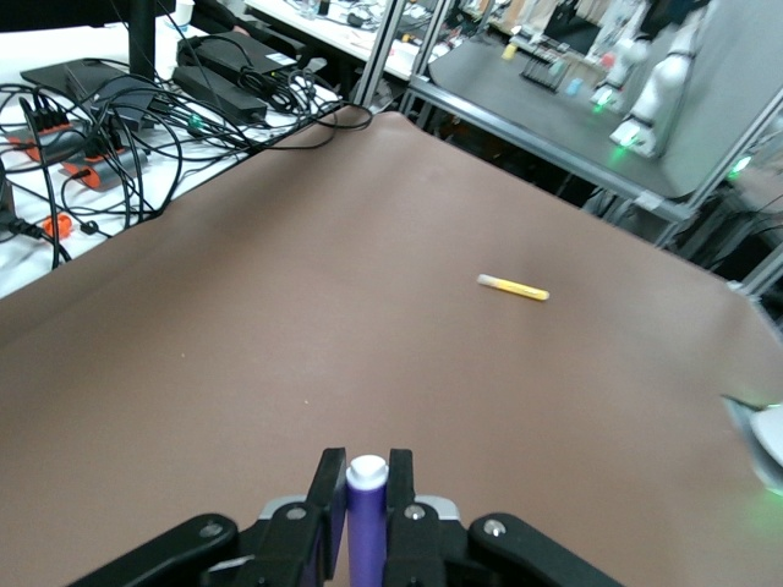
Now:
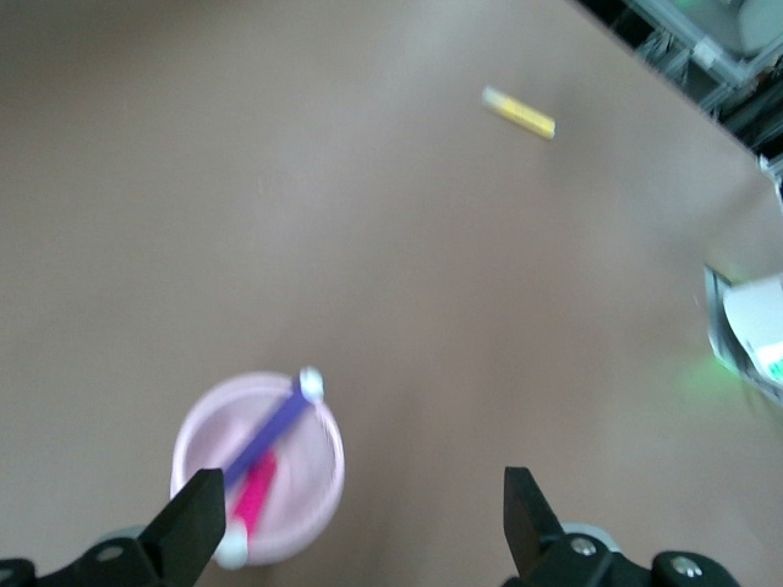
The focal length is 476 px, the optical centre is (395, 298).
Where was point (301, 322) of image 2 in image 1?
hidden
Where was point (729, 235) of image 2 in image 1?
[732, 359]
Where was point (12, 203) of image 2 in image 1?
[89, 460]
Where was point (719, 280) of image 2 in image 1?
[744, 407]
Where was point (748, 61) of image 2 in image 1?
[686, 202]
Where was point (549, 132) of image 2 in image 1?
[543, 295]
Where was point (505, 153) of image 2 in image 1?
[510, 324]
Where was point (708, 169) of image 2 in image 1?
[690, 301]
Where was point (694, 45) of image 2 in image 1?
[636, 197]
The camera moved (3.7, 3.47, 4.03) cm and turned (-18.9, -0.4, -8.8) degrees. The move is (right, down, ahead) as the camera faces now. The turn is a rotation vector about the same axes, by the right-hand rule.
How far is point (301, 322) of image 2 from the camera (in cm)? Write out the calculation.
Match in image 1: hidden, so can't triangulate
Depth ≈ 41.2 cm
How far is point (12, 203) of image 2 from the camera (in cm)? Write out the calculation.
Match in image 1: (89, 460)
Lens distortion: small
With the camera's turn undone = (89, 460) rotated by (18.9, 0.4, 8.8) degrees = (97, 252)
Parallax in x = 97 - 12 = 85 px
Pixels from centre = 97 - 395 = -298 px
Depth = (focal length × move right - pixels from centre × move ahead) / parallax = (476 × 3.7 - (-298) × 4.03) / 85 = (1761.2 - (-1200.94)) / 85 = 2962.14 / 85 = 34.8 cm
